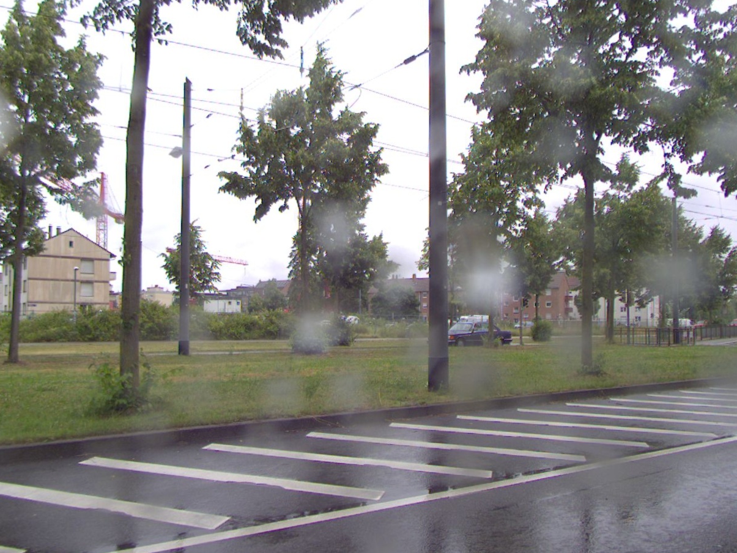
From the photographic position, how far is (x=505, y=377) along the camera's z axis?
11.6 m

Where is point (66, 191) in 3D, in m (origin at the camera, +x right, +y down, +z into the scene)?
(-8.73, -2.38, 16.76)

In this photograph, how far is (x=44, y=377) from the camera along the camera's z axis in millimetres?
10519

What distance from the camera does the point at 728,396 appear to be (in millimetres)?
11478

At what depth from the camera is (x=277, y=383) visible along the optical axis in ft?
34.3

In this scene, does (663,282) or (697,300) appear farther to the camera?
(697,300)

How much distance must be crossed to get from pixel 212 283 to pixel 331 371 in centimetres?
2084

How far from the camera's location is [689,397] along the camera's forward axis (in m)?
10.7

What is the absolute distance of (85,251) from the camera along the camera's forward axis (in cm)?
7462

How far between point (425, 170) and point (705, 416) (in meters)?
5.36

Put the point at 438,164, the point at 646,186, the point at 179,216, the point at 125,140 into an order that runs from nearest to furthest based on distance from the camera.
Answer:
1. the point at 125,140
2. the point at 438,164
3. the point at 179,216
4. the point at 646,186

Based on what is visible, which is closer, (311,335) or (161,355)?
(161,355)

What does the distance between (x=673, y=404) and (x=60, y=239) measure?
76678 mm

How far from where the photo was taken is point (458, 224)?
27.0 m

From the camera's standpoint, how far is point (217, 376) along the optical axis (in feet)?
37.2

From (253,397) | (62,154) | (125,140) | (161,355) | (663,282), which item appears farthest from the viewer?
(663,282)

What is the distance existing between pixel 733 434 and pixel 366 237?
3059 cm

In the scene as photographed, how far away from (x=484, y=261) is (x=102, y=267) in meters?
62.3

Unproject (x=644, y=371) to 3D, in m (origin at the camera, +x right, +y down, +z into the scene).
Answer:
(5.95, 2.00, 13.63)

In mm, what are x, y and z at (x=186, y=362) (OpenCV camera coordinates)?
(-4595, 2081, 14769)

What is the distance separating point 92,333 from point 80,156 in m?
23.4

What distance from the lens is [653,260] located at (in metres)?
53.8
